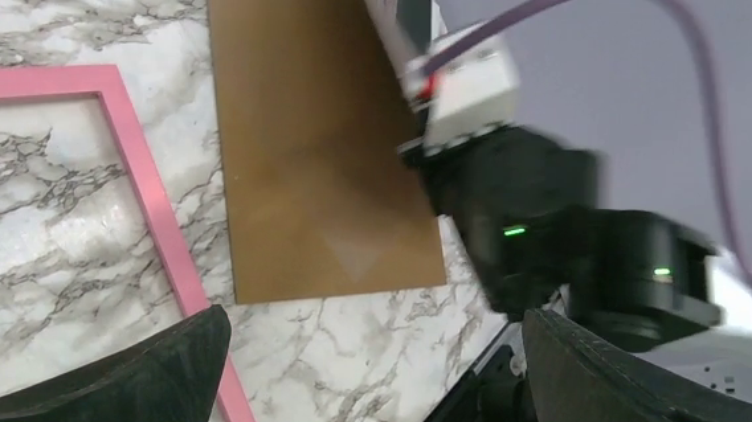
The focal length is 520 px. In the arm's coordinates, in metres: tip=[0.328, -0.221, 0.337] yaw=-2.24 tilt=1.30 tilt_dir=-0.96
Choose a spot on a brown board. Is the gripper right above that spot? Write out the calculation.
Brown board: at (331, 218)
Where the gripper would land: (64, 377)
Gap right in the image ≈ 0.222 m
Gap up in the image ≈ 0.179 m
Image right, in the arm's axes = (cos(yaw), sin(yaw)) = (cos(-2.24), sin(-2.24)) = (-0.620, -0.784)
Image up, in the arm's axes = (-sin(yaw), cos(yaw)) = (0.784, -0.620)
Move = gap right × image right + gap up × image up = 0.222 × (-0.620, -0.784) + 0.179 × (0.784, -0.620) = (0.003, -0.285) m
New position = tip + move = (0.328, -0.221) + (0.003, -0.285) = (0.331, -0.506) m
Length of the move = √(0.003² + (-0.285)²) = 0.285 m
Lined up (within 0.02 m)? 0.285 ≥ 0.02, so no
